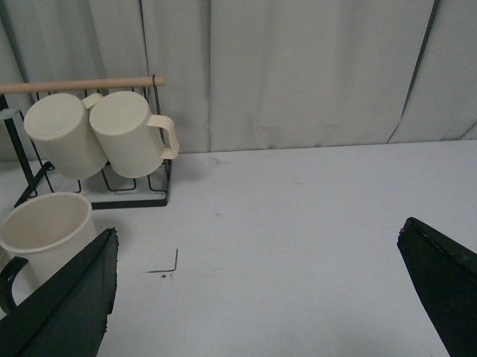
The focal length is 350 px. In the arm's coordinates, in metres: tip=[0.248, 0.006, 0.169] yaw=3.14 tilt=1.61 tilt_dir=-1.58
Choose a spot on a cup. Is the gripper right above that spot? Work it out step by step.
Cup: pixel (43, 232)
Where the gripper would land: below the image
Gap right in the image ≈ -0.220 m
Gap up in the image ≈ 0.239 m
Image right, in the arm's axes = (cos(yaw), sin(yaw)) = (cos(3.14), sin(3.14)) = (-1.000, 0.002)
Image up, in the arm's axes = (-sin(yaw), cos(yaw)) = (-0.002, -1.000)
Move = gap right × image right + gap up × image up = -0.220 × (-1.000, 0.002) + 0.239 × (-0.002, -1.000) = (0.220, -0.239) m
Goal = tip + move = (0.248, 0.006) + (0.220, -0.239) = (0.468, -0.233) m
Length of the move = √(0.220² + (-0.239)²) = 0.325 m
Lined up (within 0.02 m)? 0.325 ≥ 0.02, so no
